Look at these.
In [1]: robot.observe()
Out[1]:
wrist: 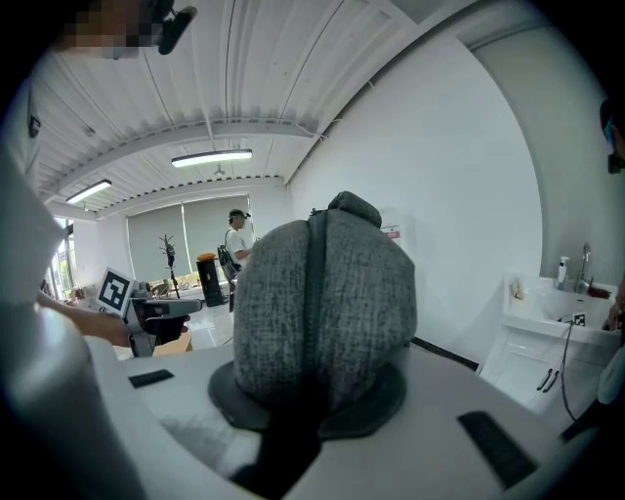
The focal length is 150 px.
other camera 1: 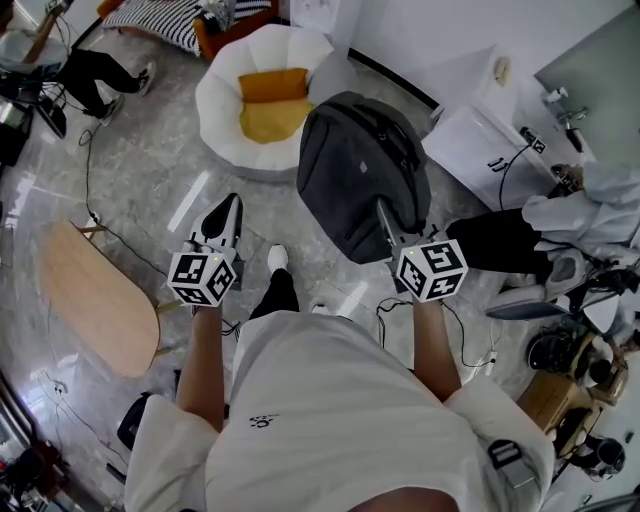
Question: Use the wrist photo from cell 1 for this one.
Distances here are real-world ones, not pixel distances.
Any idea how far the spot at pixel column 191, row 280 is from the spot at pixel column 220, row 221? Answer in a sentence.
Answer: The spot at pixel column 191, row 280 and the spot at pixel column 220, row 221 are 1.58 meters apart.

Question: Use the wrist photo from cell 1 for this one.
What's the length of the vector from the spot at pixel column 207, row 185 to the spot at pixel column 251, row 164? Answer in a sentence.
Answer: distance from the spot at pixel column 207, row 185 to the spot at pixel column 251, row 164 is roughly 1.18 meters

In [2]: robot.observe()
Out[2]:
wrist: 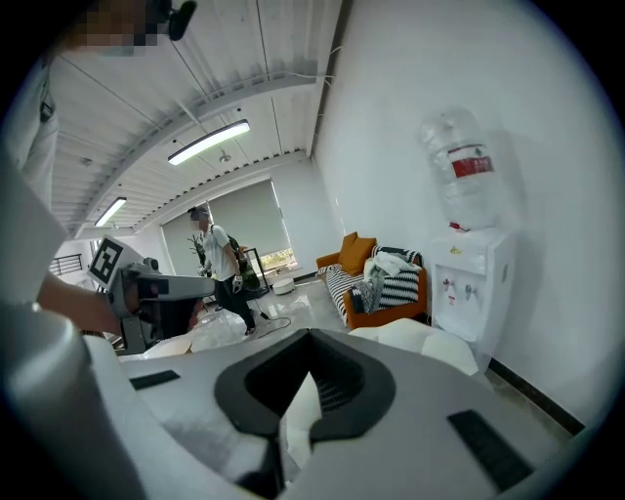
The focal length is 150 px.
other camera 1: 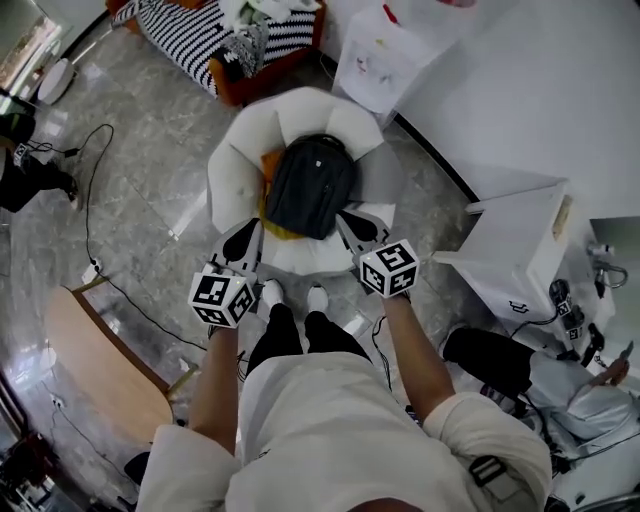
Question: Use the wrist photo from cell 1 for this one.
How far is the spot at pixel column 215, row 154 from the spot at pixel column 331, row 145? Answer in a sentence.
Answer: Measured point to point, the spot at pixel column 215, row 154 and the spot at pixel column 331, row 145 are 1.61 meters apart.

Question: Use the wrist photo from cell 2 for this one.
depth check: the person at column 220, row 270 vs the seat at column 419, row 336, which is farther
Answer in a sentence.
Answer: Of the person at column 220, row 270 and the seat at column 419, row 336, the one sitting further away is the person.

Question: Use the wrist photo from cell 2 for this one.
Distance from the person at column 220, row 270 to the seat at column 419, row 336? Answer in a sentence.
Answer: The straight-line distance between the seat at column 419, row 336 and the person at column 220, row 270 is 1.80 meters.

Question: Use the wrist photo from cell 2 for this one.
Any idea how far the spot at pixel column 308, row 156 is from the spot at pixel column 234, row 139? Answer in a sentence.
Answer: Measured in 3D, the distance from the spot at pixel column 308, row 156 to the spot at pixel column 234, row 139 is 1.57 meters.

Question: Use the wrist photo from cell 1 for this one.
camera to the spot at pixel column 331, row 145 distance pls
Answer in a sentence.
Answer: The range from the camera to the spot at pixel column 331, row 145 is 1.85 meters.

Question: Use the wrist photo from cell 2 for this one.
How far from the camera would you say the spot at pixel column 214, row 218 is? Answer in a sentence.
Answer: The spot at pixel column 214, row 218 lies at roughly 3.04 meters from the camera.

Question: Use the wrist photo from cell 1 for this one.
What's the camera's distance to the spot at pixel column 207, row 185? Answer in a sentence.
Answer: Along the camera's viewing axis, the spot at pixel column 207, row 185 is 2.75 meters out.

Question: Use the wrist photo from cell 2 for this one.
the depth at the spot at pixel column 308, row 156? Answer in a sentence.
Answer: In camera coordinates, the spot at pixel column 308, row 156 has a depth of 2.89 meters.

